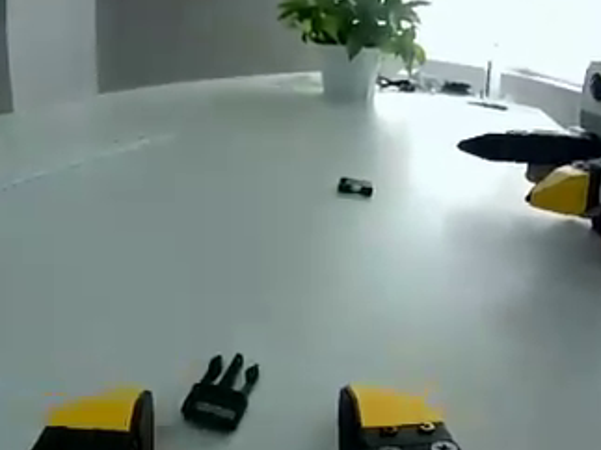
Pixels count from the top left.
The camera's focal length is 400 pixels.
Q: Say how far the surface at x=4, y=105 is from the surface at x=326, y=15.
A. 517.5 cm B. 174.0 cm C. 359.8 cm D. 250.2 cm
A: D
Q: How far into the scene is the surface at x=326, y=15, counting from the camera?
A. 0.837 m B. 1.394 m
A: A
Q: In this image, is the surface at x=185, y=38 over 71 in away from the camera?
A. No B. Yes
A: B
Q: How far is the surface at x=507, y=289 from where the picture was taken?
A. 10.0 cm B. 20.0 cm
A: B
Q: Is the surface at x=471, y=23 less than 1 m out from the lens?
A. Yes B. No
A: B
